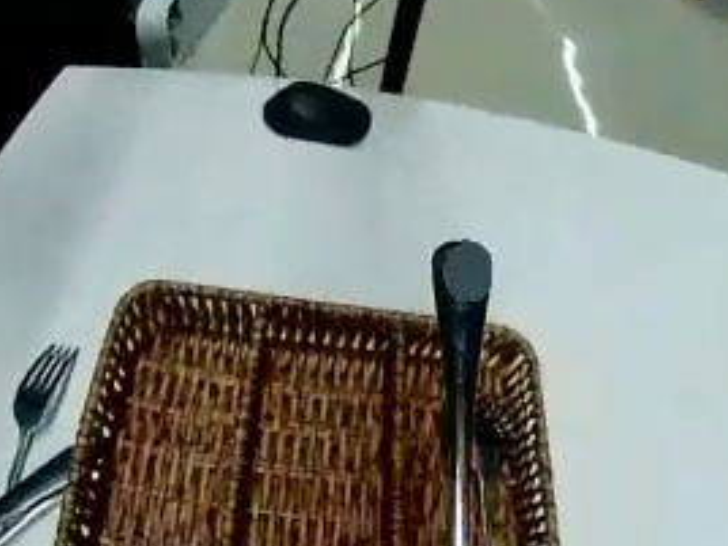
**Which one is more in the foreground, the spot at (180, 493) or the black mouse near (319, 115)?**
Going with the spot at (180, 493).

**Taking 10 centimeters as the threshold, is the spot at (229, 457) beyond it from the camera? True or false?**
True.

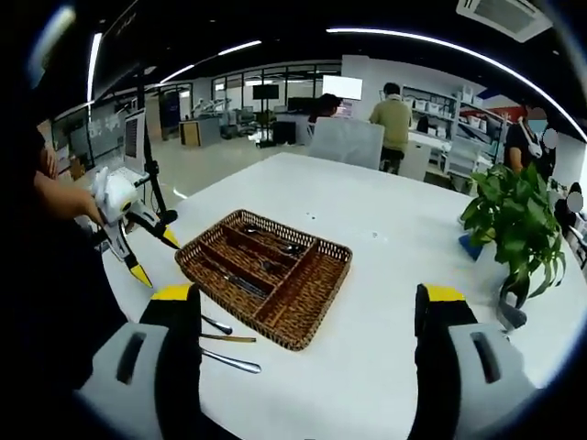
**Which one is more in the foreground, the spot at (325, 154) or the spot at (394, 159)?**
Going with the spot at (325, 154).

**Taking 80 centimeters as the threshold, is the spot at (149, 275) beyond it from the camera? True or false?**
False.

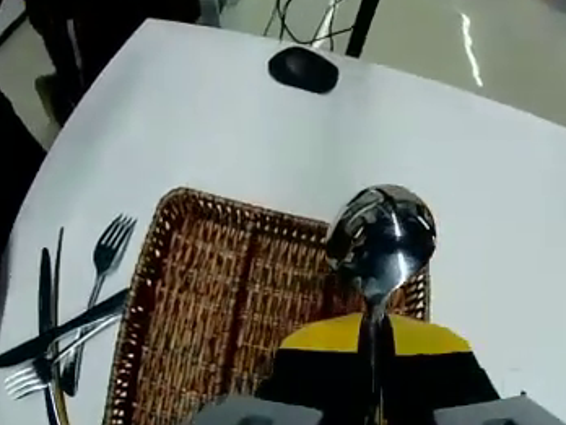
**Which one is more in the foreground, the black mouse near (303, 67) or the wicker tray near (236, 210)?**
Going with the wicker tray.

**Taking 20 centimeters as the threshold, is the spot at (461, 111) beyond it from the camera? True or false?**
True.

